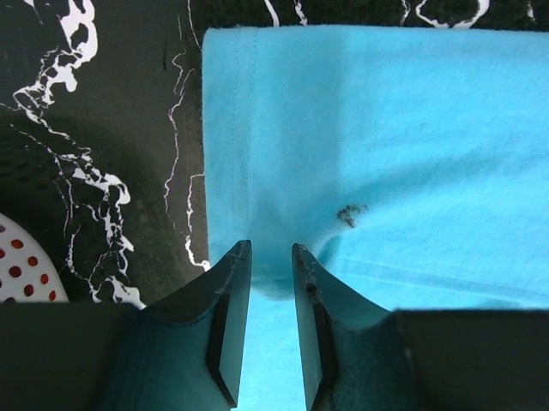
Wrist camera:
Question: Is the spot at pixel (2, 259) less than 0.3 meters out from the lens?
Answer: Yes.

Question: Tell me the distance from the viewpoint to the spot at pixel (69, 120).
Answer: 156 millimeters.

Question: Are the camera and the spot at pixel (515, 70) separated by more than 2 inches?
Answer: Yes.

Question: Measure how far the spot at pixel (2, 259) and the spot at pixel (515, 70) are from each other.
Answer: 230 millimeters.

